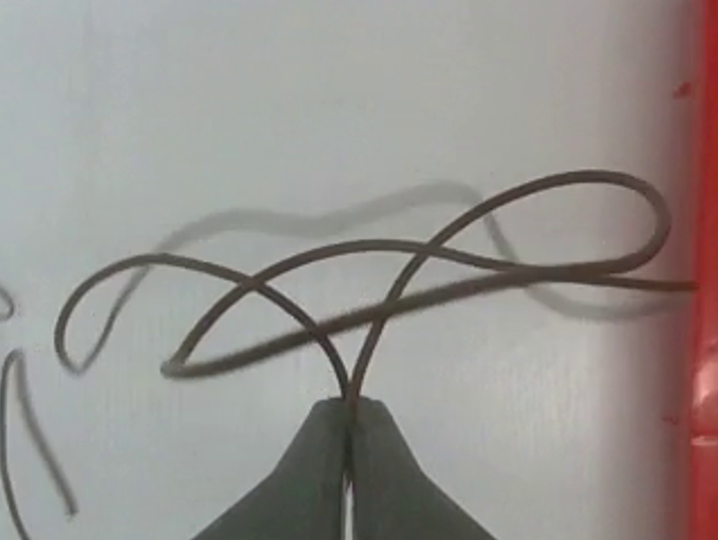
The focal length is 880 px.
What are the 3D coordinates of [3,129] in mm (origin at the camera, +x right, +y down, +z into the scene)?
(-176, -70, 439)

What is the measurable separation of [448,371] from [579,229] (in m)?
0.091

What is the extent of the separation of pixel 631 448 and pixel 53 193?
0.304 metres

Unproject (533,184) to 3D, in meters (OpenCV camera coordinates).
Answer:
(0.083, -0.041, 0.419)

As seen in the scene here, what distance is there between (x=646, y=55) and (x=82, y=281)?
29.2cm

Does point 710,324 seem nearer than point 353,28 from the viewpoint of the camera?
Yes

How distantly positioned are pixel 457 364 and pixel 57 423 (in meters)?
0.196

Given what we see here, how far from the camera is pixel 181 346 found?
42.3cm

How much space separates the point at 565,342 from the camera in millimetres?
411

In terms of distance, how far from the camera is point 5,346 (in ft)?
1.407

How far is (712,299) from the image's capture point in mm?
341

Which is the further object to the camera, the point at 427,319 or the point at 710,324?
the point at 427,319

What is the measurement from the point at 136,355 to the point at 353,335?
106mm

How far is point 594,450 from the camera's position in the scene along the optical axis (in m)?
0.407

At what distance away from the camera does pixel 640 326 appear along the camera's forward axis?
411mm

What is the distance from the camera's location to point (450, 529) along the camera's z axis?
0.292 ft

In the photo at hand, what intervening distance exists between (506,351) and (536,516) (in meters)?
0.078

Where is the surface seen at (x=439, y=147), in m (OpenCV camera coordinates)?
(0.039, -0.059, 0.425)

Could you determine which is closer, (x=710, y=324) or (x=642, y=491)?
(x=710, y=324)

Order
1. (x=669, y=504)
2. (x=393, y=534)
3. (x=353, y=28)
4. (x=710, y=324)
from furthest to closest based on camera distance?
(x=353, y=28), (x=669, y=504), (x=710, y=324), (x=393, y=534)

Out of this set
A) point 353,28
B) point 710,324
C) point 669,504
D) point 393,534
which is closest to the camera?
point 393,534

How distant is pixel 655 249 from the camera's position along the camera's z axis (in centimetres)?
41.3

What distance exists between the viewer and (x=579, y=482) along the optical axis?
15.98 inches
